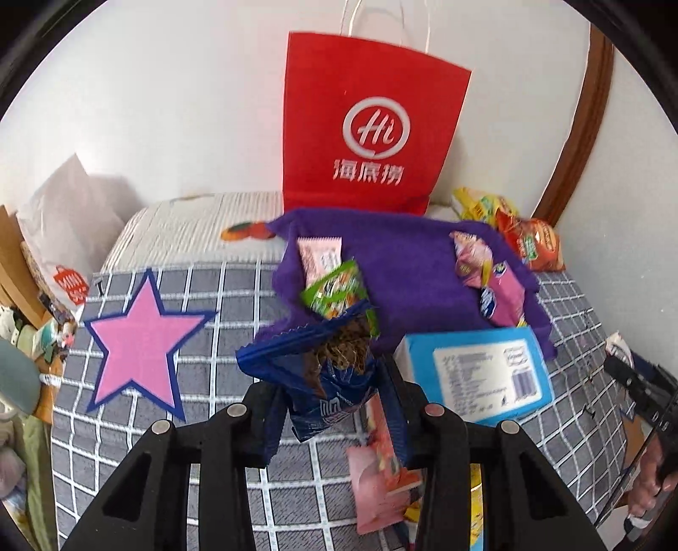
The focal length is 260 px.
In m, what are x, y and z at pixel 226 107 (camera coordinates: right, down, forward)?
(-0.165, -0.287, 0.297)

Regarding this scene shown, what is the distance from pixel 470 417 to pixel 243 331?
217 millimetres

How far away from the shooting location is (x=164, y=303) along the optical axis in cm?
25.0

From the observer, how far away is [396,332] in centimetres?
26.4

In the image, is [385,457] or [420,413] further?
[385,457]

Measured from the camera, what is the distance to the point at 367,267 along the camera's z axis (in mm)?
319

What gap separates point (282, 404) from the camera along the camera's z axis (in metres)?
0.089

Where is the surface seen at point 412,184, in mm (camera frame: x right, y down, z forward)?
(111, -157, 338)

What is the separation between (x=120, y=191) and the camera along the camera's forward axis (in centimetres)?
34.2

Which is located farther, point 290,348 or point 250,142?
point 250,142

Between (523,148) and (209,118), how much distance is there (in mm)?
641

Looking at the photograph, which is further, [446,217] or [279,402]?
[446,217]

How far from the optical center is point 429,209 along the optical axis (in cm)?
45.8

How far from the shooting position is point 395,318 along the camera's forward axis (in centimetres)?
27.5

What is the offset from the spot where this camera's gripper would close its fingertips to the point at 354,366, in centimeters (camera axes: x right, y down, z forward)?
(0.8, -0.7, -3.3)

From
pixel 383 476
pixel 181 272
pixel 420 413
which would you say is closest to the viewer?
pixel 420 413

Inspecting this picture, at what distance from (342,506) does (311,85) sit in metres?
0.401

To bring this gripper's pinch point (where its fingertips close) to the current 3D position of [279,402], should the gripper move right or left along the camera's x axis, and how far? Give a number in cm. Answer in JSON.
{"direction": "left", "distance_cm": 1.9}

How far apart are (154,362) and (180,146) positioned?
0.342 metres

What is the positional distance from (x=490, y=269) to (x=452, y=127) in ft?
0.634

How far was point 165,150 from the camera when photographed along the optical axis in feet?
1.051

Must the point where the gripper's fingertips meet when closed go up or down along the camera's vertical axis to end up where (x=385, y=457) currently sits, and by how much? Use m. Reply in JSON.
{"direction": "down", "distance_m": 0.086}

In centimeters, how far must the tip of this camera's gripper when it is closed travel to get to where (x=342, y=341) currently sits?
3.8

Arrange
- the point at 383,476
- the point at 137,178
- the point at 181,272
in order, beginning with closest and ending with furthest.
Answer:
the point at 383,476 → the point at 181,272 → the point at 137,178

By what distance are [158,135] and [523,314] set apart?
24.49 inches

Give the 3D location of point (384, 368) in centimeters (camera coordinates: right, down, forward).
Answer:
(2.0, 2.9, 9.8)

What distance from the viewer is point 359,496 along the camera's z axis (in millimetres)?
147
